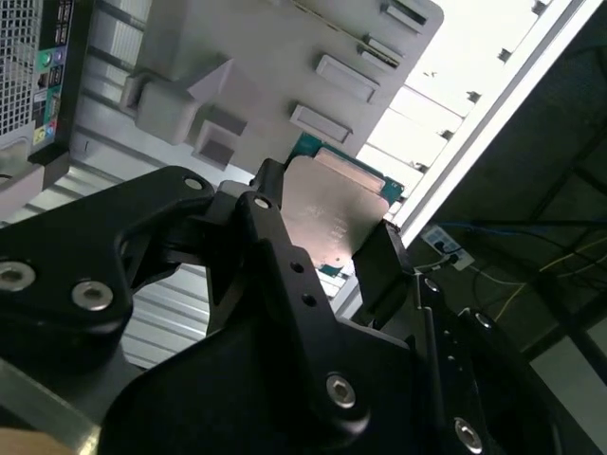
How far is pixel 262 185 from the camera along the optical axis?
126 millimetres

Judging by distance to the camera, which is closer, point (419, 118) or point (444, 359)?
point (444, 359)

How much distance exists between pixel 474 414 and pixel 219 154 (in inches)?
12.52

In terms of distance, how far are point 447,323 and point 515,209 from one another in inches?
54.75

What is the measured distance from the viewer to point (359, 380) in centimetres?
6.5

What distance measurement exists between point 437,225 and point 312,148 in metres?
1.292

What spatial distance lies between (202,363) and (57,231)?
0.036m

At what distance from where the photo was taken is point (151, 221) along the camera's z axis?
0.276 ft

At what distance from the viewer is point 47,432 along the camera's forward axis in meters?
0.052

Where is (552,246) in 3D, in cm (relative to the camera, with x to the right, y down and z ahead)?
(92.0, 7.9, 136.5)

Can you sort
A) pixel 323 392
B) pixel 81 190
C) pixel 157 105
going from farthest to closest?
pixel 81 190, pixel 157 105, pixel 323 392

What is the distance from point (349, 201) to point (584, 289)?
1.747 m

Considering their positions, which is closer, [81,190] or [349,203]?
[349,203]

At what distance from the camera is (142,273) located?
0.310 ft

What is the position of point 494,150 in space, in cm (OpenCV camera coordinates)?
(61.5, -24.1, 119.2)

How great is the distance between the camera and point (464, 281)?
148.4 cm

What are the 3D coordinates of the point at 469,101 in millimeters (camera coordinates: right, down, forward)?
(155, -114, 344)

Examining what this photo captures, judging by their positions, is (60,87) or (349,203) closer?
(349,203)

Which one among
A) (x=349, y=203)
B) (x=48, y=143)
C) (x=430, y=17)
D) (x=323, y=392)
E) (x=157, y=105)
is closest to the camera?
(x=323, y=392)

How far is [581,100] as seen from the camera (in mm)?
1107

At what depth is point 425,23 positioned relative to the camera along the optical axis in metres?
0.284

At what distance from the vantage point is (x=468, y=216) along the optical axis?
131.8 cm

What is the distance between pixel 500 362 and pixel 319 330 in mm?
58
